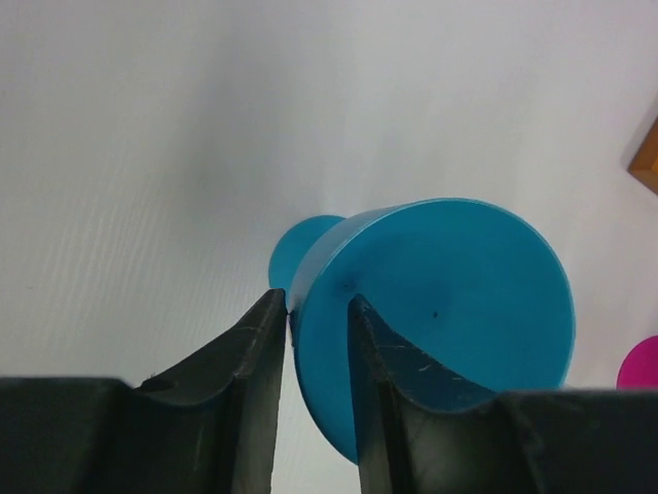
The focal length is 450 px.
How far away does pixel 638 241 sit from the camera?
0.334m

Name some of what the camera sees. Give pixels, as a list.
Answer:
- blue wine glass (446, 297)

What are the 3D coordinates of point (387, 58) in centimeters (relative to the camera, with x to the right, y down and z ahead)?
(3.7, -12.1, 28.5)

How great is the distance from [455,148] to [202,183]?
16.7 centimetres

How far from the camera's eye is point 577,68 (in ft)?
1.028

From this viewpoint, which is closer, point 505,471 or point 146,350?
point 505,471

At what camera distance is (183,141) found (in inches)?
10.37

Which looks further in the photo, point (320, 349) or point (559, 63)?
point (559, 63)

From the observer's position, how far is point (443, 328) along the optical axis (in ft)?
0.507

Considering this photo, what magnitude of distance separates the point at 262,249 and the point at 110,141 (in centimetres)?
11.0

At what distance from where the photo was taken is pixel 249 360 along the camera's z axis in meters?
0.086

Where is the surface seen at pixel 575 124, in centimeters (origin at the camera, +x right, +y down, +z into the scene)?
(17.2, -8.6, 31.6)

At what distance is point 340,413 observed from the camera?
0.130 metres

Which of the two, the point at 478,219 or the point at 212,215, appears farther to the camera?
the point at 212,215

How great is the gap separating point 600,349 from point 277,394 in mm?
307

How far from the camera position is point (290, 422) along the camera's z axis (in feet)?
0.948

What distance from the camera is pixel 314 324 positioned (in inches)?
5.08

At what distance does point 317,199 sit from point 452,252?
14.9 cm
